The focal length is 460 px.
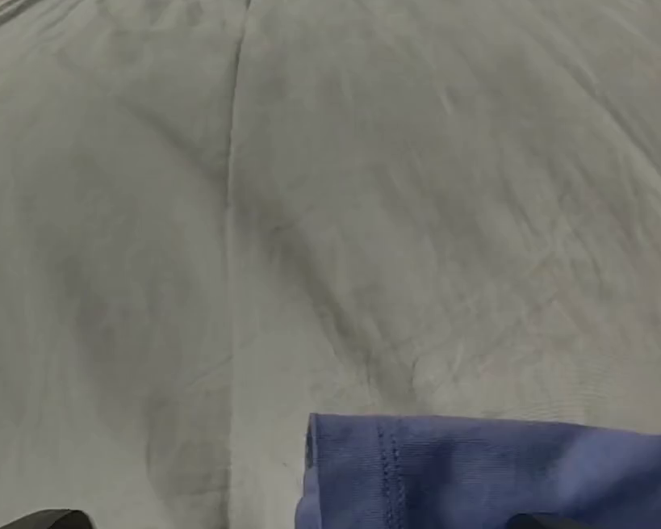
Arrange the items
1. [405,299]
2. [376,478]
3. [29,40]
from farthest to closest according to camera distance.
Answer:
[29,40], [405,299], [376,478]

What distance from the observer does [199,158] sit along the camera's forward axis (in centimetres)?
20.1

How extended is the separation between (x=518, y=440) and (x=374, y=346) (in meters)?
0.051

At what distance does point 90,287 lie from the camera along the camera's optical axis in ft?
0.504

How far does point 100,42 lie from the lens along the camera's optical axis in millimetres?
317

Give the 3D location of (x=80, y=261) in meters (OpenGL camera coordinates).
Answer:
(-0.097, 0.003, -0.162)

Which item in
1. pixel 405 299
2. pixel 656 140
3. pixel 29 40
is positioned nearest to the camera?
pixel 405 299

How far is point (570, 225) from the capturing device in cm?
17.2

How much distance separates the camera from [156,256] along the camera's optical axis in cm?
16.2

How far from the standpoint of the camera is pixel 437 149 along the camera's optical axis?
0.202 m

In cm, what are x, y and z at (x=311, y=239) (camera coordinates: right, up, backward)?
(-0.7, 0.9, -16.6)

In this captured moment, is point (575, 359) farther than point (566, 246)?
No

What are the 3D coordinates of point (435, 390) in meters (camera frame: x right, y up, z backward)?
(0.031, -0.036, -0.128)

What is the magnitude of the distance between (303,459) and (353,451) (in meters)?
0.018

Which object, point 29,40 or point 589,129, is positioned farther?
point 29,40

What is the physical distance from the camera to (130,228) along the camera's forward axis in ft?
0.565

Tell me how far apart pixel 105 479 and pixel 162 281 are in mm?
71

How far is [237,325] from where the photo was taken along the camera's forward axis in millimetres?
143

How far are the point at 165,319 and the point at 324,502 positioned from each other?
81 millimetres

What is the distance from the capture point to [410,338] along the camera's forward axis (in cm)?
13.9

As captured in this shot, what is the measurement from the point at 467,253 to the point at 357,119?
95 mm

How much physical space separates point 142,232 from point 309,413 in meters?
0.099
